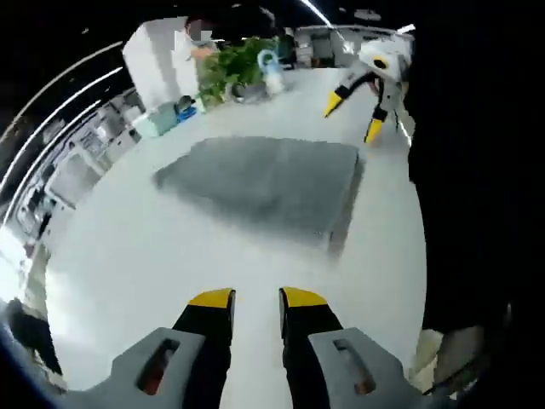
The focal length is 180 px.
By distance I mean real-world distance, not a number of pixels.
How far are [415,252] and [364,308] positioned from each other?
0.084 metres

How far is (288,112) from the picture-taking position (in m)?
0.445

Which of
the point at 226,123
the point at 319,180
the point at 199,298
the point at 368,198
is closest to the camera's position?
the point at 199,298

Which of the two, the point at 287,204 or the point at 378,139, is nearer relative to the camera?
the point at 287,204

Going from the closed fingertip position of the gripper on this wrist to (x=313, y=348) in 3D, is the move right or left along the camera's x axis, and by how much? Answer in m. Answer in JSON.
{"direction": "right", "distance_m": 0.021}

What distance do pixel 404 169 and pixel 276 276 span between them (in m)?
0.249

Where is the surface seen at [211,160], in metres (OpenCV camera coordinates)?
(-0.107, -0.094, 0.351)

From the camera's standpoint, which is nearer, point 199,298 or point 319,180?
point 199,298

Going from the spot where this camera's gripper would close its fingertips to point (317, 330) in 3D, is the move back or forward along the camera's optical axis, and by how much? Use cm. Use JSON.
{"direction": "back", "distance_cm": 6.2}

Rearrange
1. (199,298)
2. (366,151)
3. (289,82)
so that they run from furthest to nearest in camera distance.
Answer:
1. (289,82)
2. (366,151)
3. (199,298)

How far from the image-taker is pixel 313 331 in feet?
0.201

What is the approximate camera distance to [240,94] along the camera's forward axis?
2.150ft

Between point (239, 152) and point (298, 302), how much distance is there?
0.997 ft

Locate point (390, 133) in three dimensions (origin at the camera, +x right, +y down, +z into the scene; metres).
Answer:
(0.262, -0.152, 0.283)

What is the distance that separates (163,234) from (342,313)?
26.9 cm

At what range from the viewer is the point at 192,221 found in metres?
0.255

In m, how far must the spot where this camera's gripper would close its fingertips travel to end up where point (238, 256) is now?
0.077

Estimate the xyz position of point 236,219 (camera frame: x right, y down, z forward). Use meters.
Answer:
(-0.036, 0.017, 0.233)

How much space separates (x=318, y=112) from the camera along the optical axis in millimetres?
410

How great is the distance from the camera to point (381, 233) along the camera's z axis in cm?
16.7

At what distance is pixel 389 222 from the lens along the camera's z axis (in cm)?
17.1

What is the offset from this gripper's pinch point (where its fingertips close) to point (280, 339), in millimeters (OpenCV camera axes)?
(17, 67, 3)

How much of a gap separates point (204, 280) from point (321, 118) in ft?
1.349

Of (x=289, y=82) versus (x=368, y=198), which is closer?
(x=368, y=198)

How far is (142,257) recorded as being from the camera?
9.25 inches

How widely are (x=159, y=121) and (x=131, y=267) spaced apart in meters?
0.707

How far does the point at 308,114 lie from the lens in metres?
0.408
